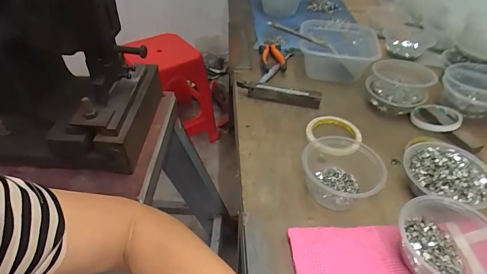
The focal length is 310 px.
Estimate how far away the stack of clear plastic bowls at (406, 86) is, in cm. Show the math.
Opposite edges: (365, 81), (438, 81)
Physical span ≈ 14.4 cm
Span in pixels = 438 - 365 = 73 px
Depth = focal length · physical span / span in pixels = 310 · 14.4 / 73 = 61.2 cm
